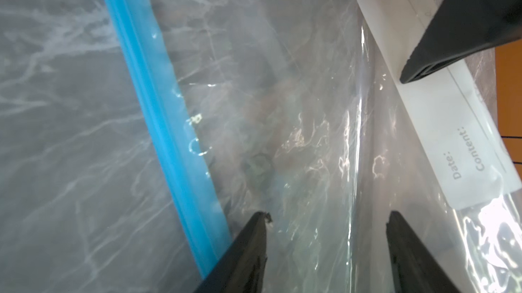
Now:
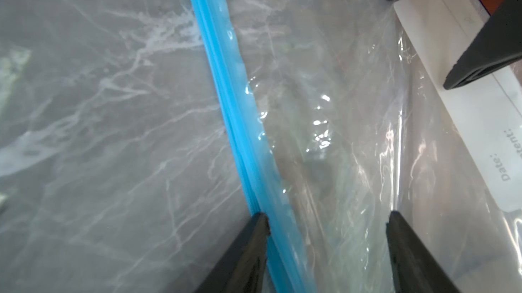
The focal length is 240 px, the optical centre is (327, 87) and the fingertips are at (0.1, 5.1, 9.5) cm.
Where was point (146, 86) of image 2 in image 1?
[45, 96]
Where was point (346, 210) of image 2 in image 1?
[298, 214]
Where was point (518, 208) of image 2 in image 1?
[468, 206]
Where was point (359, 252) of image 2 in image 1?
[312, 254]
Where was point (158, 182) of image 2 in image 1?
[65, 205]
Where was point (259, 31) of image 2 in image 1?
[196, 29]
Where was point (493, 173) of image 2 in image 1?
[445, 171]
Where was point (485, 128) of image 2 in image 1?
[438, 127]
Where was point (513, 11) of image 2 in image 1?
[454, 10]
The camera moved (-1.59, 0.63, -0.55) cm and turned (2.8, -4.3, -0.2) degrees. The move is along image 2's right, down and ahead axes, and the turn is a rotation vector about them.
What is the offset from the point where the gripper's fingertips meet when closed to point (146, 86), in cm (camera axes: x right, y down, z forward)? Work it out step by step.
Match in image 1: (45, 96)
Lens distortion: small
Corrected for the turn = (45, 96) rotated by (-2.8, 4.3, 0.2) degrees = (84, 106)
Shift in x = 84 - 146 = -62 px
Pixels from centre = 84 - 327 = -243 px
Depth = (focal length · move right - pixels from centre · move ahead) / shift = (240 · (-1.59) - (-243) · (-0.55)) / (-62) = (-381.6 - 133.65) / (-62) = -515.25 / (-62) = 8.3 cm
Right of the camera = (x - centre x) · depth / focal length = (146 - 327) · 8.3 / 240 = -6.3 cm
Down from the camera = (y - centre y) · depth / focal length = (86 - 87) · 8.3 / 240 = 0.0 cm
From the fingertips = (right, down, depth) - fingertips = (-6.3, 0.0, 8.3) - (0.1, 5.1, 9.5) = (-6.4, -5.1, -1.2) cm
Between the fingers? no
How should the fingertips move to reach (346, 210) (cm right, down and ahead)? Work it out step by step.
Match in image 1: (298, 214)
Lens distortion: small
Corrected for the turn = (298, 214) rotated by (-2.8, 4.3, 0.2) degrees = (315, 228)
Shift in x = 315 - 346 = -31 px
Pixels from centre = 315 - 327 = -12 px
Depth = (focal length · move right - pixels from centre · move ahead) / shift = (240 · (-1.59) - (-12) · (-0.55)) / (-31) = (-381.6 - 6.6) / (-31) = -388.2 / (-31) = 12.5 cm
Right of the camera ≈ 1.0 cm
Down from the camera ≈ 6.0 cm
From the fingertips = (right, down, depth) - fingertips = (1.0, 6.0, 12.5) - (0.1, 5.1, 9.5) = (0.9, 0.9, 3.0) cm
Between the fingers? no
